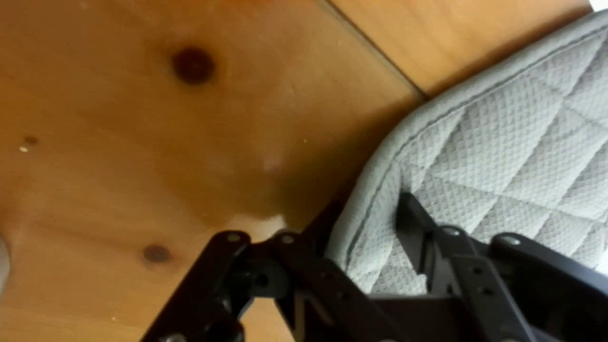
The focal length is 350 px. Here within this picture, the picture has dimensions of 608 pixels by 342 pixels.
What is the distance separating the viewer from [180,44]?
109 mm

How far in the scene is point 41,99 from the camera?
4.09 inches

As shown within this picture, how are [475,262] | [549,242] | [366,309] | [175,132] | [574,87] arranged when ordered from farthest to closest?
[549,242]
[574,87]
[175,132]
[475,262]
[366,309]

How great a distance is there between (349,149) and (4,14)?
0.387 feet

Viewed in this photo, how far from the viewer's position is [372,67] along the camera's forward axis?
0.442 ft

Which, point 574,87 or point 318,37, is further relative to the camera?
point 574,87

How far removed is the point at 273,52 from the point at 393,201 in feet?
0.267

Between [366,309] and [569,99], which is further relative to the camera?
[569,99]

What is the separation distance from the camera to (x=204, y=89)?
0.387ft

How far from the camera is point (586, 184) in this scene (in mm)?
192

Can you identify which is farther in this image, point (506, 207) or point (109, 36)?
point (506, 207)

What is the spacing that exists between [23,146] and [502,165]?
191 mm

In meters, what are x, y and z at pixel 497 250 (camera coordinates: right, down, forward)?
(0.065, 0.026, 0.118)

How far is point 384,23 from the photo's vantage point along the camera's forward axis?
0.128 m

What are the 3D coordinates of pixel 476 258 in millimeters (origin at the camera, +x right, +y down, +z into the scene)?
(51, 25, 104)

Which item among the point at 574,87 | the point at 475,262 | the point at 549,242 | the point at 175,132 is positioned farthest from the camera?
the point at 549,242

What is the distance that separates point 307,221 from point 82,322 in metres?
0.102

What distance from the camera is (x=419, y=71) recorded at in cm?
14.2

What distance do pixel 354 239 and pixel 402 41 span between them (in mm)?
81

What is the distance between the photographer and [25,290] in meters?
0.130

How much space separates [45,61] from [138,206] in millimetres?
55

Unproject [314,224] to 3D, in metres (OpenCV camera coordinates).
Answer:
(0.003, 0.020, 0.136)

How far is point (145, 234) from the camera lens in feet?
0.446
